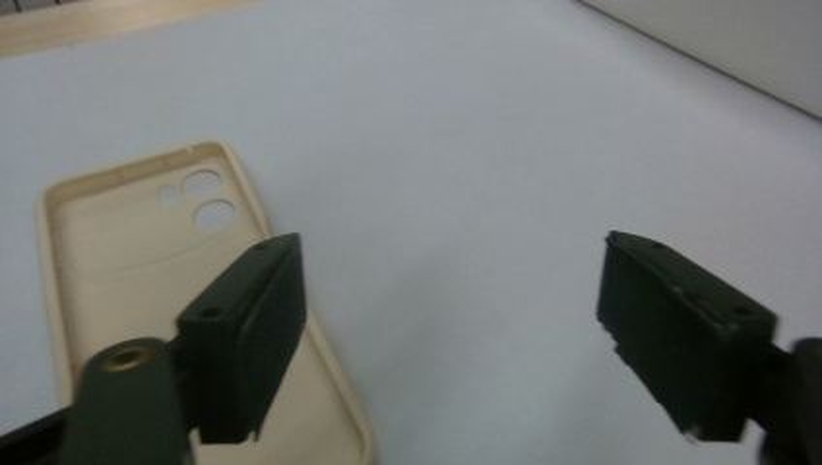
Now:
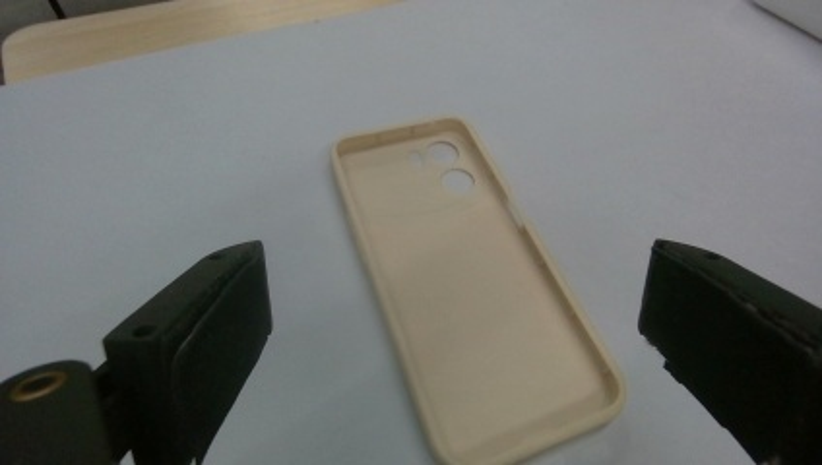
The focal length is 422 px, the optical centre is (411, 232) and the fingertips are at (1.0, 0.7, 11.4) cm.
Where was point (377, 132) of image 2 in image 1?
[109, 170]
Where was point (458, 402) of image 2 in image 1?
out of view
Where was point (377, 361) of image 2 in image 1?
out of view
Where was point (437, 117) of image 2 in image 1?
[191, 142]
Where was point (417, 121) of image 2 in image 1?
[167, 149]
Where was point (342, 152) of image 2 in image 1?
[61, 199]
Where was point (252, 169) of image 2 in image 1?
out of view
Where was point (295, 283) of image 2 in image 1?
out of view
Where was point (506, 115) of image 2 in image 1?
[285, 130]
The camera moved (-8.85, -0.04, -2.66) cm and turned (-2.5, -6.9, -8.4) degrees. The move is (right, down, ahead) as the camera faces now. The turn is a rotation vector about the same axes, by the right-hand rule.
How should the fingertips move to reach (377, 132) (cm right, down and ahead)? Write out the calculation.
Match in image 1: (109, 170)
Lens distortion: small
With the camera's turn undone = (109, 170) rotated by (2.5, 6.9, 8.4) degrees = (190, 119)
Parallax in x = 190 - 377 = -187 px
Pixels from centre = 190 - 411 = -221 px
Depth = (focal length · move right - pixels from centre · move ahead) / parallax = (422 · (-8.85) - (-221) · (-2.66)) / (-187) = (-3734.7 - 587.86) / (-187) = -4322.56 / (-187) = 23.1 cm
Right of the camera = (x - centre x) · depth / focal length = (377 - 411) · 23.1 / 422 = -1.9 cm
Down from the camera = (y - centre y) · depth / focal length = (132 - 232) · 23.1 / 422 = -5.5 cm
Offset = (right, down, depth) - fingertips = (-1.9, -5.5, 23.1) - (1.0, 0.7, 11.4) = (-2.9, -6.2, 11.7) cm
Would closing now pinch that exact spot? no
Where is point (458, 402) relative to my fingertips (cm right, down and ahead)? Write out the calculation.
Match in image 1: out of view, so can't triangulate
Depth ≈ 16.7 cm
Right of the camera = (x - centre x) · depth / focal length = (458 - 411) · 16.7 / 422 = 1.9 cm
Down from the camera = (y - centre y) · depth / focal length = (402 - 232) · 16.7 / 422 = 6.7 cm
Offset = (right, down, depth) - fingertips = (1.9, 6.7, 16.7) - (1.0, 0.7, 11.4) = (0.9, 6.0, 5.3) cm
Would closing now pinch that exact spot? no
